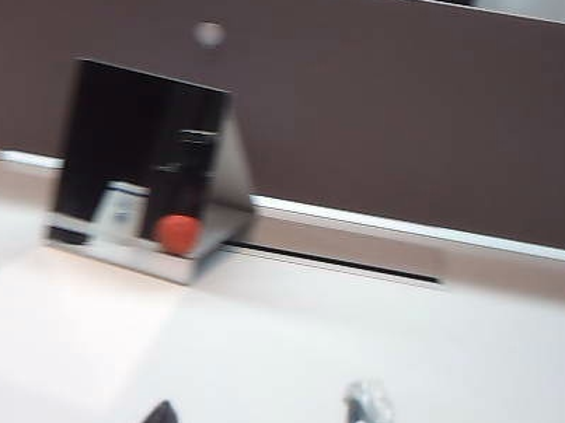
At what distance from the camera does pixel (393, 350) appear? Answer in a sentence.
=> The camera is 702 mm from pixel (393, 350).
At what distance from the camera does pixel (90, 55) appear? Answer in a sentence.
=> The camera is 915 mm from pixel (90, 55).
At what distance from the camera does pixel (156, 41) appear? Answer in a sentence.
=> The camera is 890 mm from pixel (156, 41).
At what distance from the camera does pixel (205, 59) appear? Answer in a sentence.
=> The camera is 891 mm from pixel (205, 59).
